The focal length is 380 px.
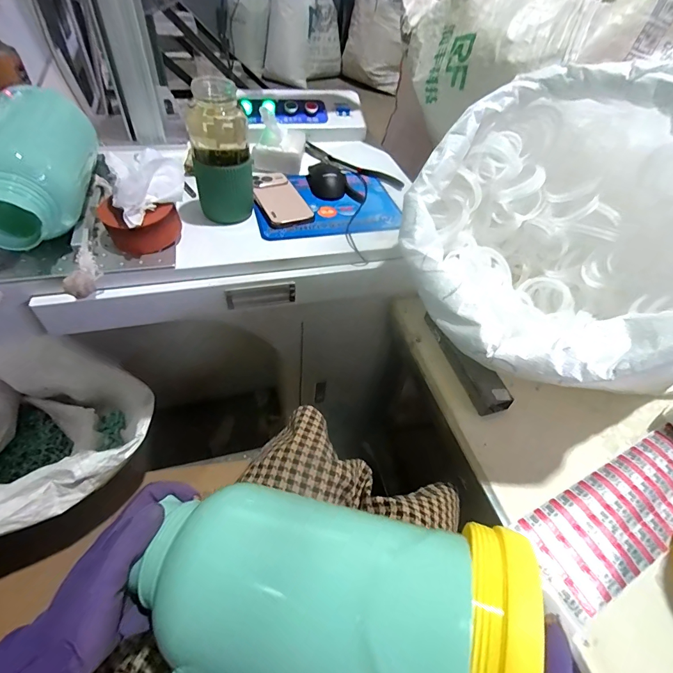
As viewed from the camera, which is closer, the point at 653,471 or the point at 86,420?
the point at 653,471

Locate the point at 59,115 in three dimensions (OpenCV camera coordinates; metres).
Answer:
(-0.400, -0.320, 0.551)

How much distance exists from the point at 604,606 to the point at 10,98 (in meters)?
0.988

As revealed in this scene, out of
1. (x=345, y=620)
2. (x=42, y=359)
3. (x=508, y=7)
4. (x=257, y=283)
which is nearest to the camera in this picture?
(x=345, y=620)

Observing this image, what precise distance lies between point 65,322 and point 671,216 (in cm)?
80.0

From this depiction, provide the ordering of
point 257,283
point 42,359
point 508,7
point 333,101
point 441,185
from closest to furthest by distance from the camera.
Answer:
point 441,185 < point 257,283 < point 508,7 < point 42,359 < point 333,101

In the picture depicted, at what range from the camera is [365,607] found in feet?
0.735

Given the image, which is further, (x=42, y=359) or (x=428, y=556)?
(x=42, y=359)

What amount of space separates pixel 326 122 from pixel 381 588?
892 millimetres

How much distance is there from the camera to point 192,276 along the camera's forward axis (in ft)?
1.803

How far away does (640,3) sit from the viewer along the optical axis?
0.566 metres

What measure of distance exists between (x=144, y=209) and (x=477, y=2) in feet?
2.230

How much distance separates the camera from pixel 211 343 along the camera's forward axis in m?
1.010

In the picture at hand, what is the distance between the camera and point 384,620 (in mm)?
219

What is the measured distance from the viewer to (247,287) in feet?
1.904

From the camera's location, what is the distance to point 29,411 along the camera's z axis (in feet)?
3.370

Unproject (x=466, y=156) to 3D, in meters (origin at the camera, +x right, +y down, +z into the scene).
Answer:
(0.169, -0.235, 0.498)

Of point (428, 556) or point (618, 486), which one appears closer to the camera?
point (428, 556)

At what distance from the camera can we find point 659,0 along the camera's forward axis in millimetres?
559

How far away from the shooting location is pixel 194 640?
24.6 cm

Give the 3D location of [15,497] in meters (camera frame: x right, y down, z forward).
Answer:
(-0.556, 0.278, 0.659)

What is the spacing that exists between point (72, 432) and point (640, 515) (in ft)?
3.648

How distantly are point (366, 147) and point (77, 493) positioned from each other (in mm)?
909
